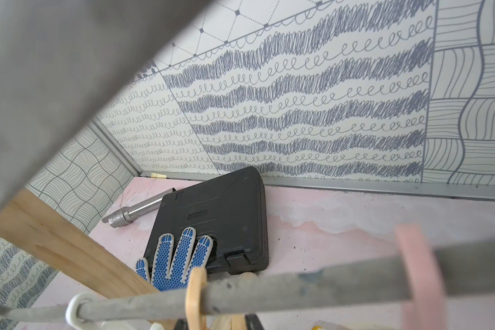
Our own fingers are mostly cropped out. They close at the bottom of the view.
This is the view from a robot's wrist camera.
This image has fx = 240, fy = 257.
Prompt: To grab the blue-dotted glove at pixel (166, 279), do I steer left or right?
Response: left

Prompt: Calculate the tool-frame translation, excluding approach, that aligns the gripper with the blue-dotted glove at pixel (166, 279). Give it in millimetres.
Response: left: 82 mm, down: 211 mm

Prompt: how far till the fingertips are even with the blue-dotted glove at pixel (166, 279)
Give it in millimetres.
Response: 233 mm

